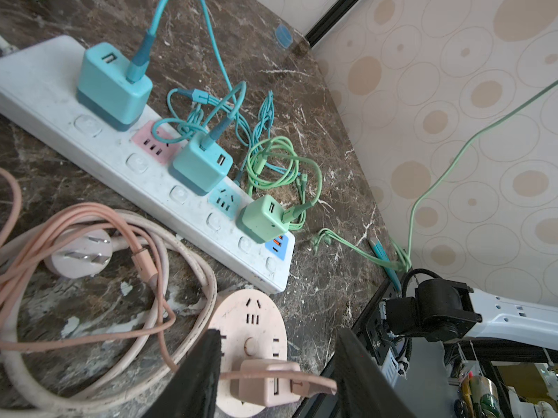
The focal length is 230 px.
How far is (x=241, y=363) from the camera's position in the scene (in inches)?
7.76

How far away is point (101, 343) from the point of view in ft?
0.56

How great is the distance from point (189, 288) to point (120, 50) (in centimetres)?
25.8

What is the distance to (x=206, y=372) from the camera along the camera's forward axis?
7.5cm

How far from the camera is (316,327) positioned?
340 mm

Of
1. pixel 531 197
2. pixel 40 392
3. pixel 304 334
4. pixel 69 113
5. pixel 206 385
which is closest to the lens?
pixel 206 385

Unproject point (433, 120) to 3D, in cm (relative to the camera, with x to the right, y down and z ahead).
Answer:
(42.3, -22.8, 64.7)

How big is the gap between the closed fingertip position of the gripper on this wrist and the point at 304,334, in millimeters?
252

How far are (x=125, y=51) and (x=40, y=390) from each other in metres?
0.30

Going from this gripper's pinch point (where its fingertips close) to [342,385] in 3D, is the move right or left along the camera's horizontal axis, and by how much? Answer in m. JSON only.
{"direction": "right", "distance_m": 0.025}

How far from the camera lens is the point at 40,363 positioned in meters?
0.15

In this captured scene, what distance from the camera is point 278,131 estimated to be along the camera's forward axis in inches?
17.45

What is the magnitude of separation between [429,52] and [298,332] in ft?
2.41

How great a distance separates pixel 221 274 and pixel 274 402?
0.12m

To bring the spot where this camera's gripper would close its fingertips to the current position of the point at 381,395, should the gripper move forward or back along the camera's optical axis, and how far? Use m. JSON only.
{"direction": "back", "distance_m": 0.032}

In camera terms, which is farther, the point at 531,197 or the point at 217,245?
the point at 531,197

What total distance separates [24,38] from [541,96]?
865 millimetres

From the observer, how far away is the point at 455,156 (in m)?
0.63

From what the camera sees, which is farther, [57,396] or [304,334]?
[304,334]

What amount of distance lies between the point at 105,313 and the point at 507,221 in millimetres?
812

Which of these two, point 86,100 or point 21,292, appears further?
point 86,100

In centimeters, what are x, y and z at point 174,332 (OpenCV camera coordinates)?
(-9.3, 10.2, 20.7)

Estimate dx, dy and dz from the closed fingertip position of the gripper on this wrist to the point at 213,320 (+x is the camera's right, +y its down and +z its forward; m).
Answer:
(-0.056, 0.041, 0.112)

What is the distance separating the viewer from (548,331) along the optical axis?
356mm

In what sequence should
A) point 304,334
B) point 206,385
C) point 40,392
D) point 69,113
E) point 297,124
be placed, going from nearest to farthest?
point 206,385, point 40,392, point 69,113, point 304,334, point 297,124

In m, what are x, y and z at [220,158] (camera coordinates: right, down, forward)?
(-0.053, -0.043, 0.211)

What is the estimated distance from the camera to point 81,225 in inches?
6.74
